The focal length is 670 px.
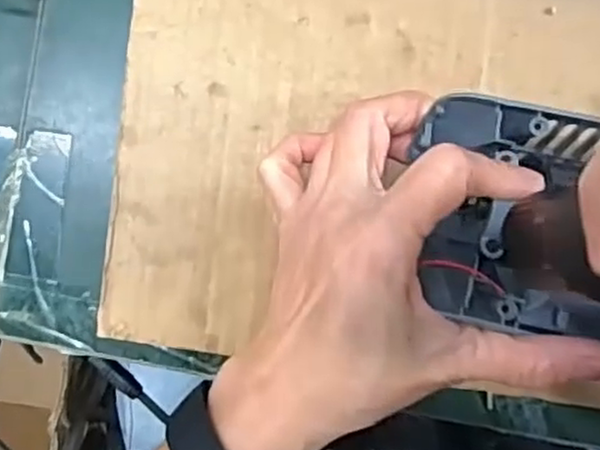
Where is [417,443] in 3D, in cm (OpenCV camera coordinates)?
(5.7, 11.2, 39.8)

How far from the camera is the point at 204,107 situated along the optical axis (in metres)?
0.313

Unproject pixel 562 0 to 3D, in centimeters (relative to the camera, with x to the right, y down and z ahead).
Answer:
(11.5, -10.3, 32.6)

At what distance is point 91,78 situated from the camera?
0.308 meters

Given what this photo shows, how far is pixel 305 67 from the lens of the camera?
1.038ft

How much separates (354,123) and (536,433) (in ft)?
0.522

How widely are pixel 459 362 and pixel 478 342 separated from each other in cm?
1.0

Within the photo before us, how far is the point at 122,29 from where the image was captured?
30.5cm

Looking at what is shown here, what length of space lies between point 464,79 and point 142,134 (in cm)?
15.0

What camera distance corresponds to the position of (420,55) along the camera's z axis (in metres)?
0.322

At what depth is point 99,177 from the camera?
1.012 feet

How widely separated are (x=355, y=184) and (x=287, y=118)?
0.060 m

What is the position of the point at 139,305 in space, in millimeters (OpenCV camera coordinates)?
(-75, 37, 313)

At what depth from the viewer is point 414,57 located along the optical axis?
0.322 m

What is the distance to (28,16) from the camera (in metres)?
0.307

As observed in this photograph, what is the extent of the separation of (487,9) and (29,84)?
0.219 m

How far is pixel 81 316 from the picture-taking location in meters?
0.313

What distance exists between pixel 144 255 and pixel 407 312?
0.120 m
